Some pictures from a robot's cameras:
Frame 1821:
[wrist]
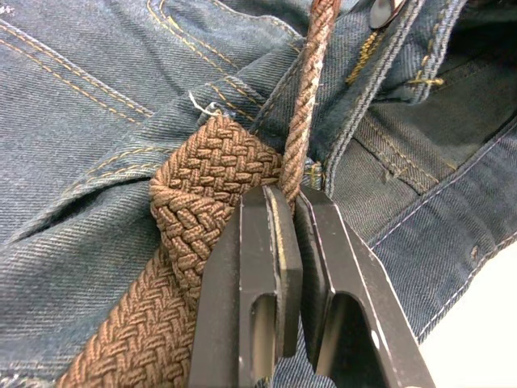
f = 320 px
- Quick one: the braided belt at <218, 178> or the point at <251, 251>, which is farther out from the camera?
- The braided belt at <218, 178>.
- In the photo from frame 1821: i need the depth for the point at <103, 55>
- About 150 mm.
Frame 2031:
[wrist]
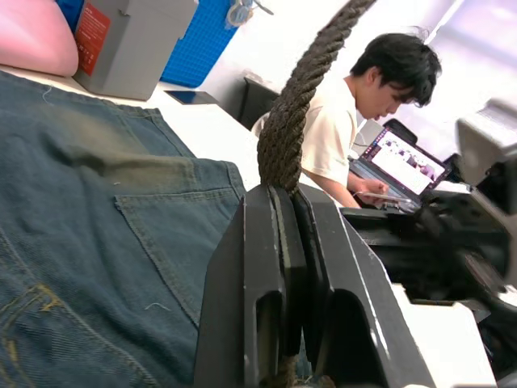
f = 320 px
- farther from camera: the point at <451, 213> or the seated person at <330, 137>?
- The seated person at <330, 137>.
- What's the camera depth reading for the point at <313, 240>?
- About 67 mm.
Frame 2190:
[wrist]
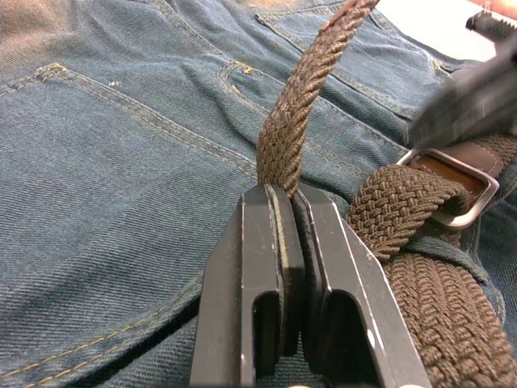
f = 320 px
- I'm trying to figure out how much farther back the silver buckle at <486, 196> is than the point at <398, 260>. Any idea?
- About 34 mm.
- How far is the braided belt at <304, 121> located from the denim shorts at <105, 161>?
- About 116 mm.
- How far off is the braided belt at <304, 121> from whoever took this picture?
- About 85 mm.
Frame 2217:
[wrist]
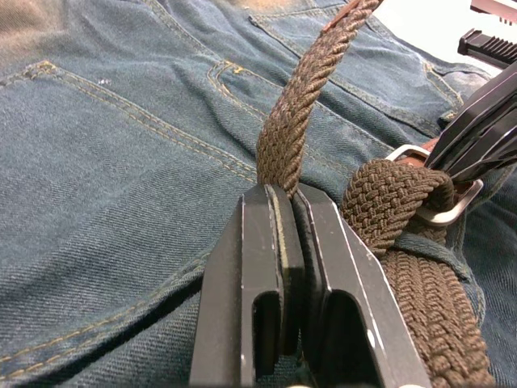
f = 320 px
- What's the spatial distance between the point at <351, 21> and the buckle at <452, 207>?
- About 96 mm.
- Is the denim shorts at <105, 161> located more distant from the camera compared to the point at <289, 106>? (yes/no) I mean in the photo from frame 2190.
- Yes.
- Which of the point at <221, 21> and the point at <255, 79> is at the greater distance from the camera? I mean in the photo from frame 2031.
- The point at <255, 79>.
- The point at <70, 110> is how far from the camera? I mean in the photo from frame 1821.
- About 136 mm.
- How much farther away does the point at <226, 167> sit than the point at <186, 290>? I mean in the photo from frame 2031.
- About 207 mm.
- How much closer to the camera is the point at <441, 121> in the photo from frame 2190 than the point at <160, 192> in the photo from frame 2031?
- 181 mm.
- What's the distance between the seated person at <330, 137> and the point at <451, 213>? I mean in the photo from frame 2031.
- About 830 mm.
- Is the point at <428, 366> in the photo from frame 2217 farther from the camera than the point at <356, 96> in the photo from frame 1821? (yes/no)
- No.
